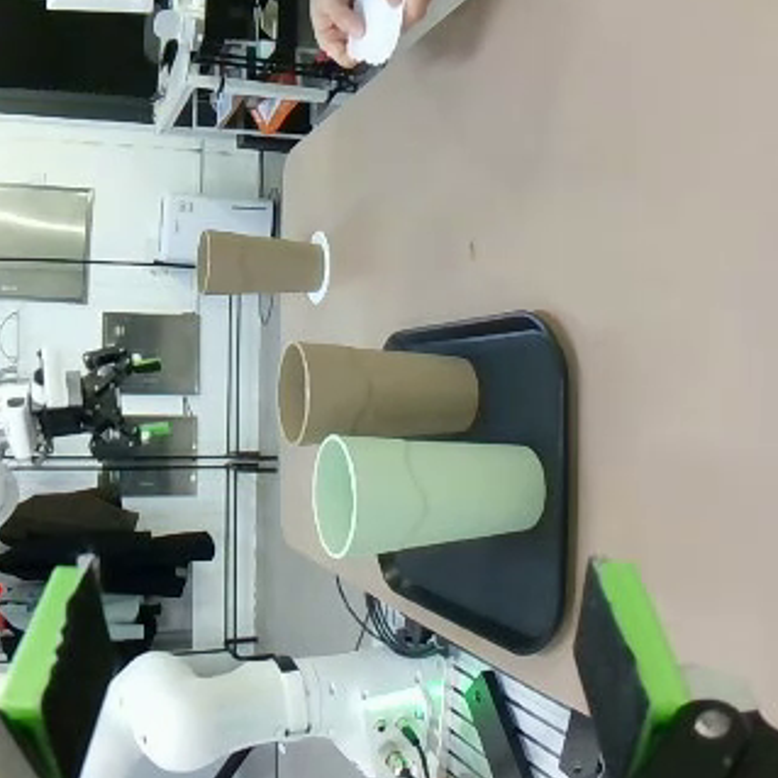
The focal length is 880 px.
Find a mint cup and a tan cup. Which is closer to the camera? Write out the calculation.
Mint cup: pixel (384, 493), depth ≈ 58.1 cm
Tan cup: pixel (335, 389), depth ≈ 68.3 cm
Comparison: 58.1 < 68.3
Closer to the camera: mint cup
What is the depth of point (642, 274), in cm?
53.8
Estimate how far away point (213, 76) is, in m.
3.31
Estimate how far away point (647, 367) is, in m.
0.53
